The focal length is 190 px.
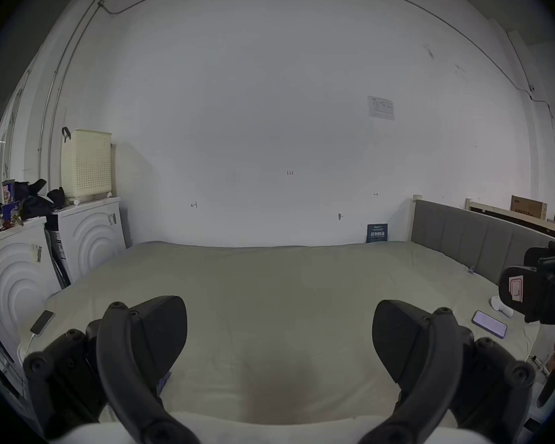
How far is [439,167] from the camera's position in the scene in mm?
1125

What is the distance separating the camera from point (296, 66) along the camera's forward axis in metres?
0.975

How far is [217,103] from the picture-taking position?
3.392 feet

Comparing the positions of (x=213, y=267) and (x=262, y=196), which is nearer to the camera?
(x=213, y=267)

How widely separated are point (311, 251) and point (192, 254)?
27.62 inches

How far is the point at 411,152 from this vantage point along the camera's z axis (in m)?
1.105

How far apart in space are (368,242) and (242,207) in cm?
91.3

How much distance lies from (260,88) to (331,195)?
33.50 inches

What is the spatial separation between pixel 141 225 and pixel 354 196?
157.4 cm

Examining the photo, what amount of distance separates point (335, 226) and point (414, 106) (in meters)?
1.161

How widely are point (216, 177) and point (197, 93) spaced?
627 mm

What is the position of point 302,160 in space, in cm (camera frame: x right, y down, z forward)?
(15.6, -38.6, 112.6)

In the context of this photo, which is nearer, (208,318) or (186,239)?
(208,318)

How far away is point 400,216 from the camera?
121.0 cm

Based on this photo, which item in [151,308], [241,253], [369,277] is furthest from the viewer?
[241,253]

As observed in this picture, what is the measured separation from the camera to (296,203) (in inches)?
46.57

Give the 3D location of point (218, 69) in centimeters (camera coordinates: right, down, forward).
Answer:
(-41.4, -104.1, 97.1)

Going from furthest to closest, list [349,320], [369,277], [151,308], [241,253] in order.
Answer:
[241,253], [369,277], [349,320], [151,308]

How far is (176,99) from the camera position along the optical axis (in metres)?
1.011

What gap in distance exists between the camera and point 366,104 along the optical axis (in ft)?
3.390

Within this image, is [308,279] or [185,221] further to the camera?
[185,221]

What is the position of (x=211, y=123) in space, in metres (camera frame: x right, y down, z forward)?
(-0.436, -0.634, 1.065)

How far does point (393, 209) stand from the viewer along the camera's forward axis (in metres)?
1.200
